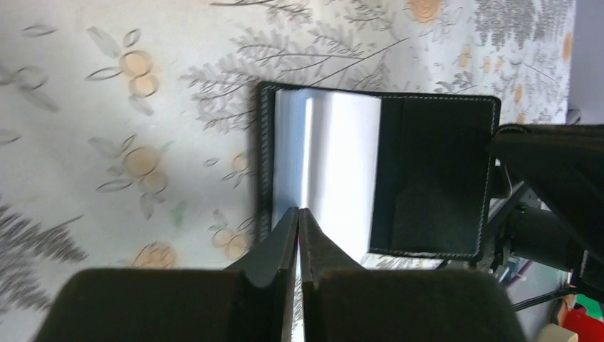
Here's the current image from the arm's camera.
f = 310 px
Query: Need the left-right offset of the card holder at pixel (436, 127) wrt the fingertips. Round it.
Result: Right 3in.
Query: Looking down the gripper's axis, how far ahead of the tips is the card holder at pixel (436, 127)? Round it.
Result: Roughly 2in.
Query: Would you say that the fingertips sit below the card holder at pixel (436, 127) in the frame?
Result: Yes.
